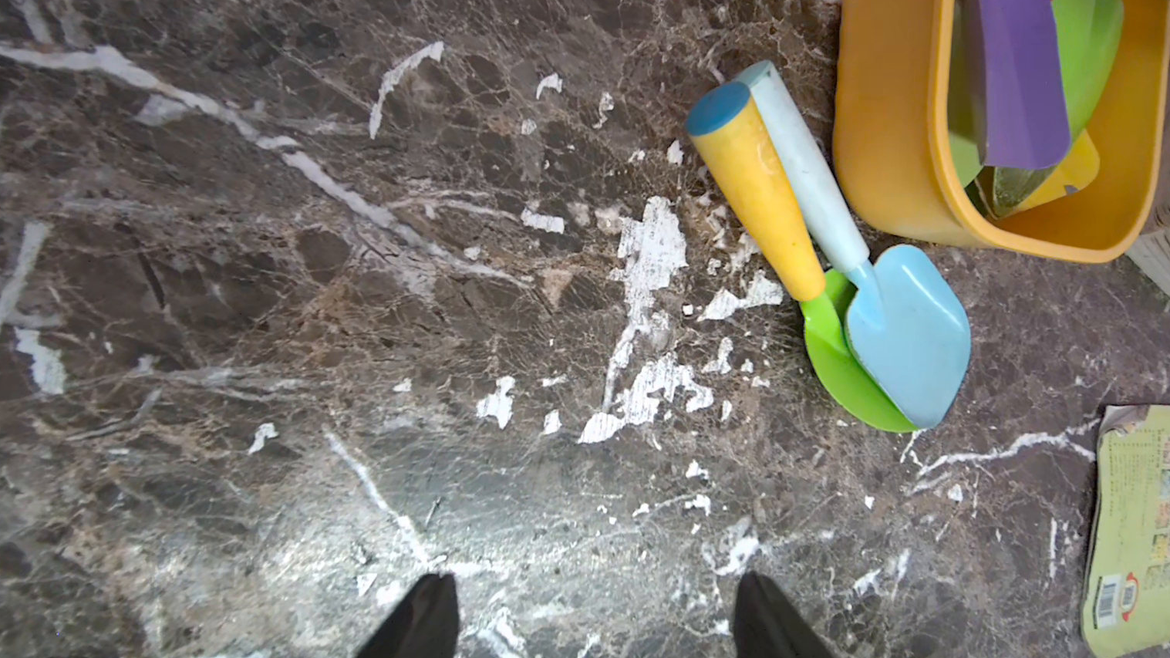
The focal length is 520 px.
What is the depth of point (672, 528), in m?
0.24
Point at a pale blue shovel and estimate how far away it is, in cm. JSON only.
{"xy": [907, 327], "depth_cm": 27.1}
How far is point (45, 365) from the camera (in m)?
0.15
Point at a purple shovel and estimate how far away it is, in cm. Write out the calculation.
Position in the image: (1020, 112)
Edge pixels: (967, 34), (1055, 22)
Apparent size = sqrt((1055 - 967)^2 + (34 - 22)^2) = 89 px
Real size: about 3.6 cm
Depth = focal length * real size / apparent size = 520 * 3.6 / 89 = 21.0 cm
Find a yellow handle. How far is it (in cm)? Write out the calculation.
Position in the image: (737, 150)
Edge pixels: (737, 215), (792, 190)
Apparent size = sqrt((792 - 737)^2 + (215 - 190)^2) = 60 px
Real size: about 2.3 cm
Depth = focal length * real size / apparent size = 520 * 2.3 / 60 = 19.9 cm
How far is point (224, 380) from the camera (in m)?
0.17
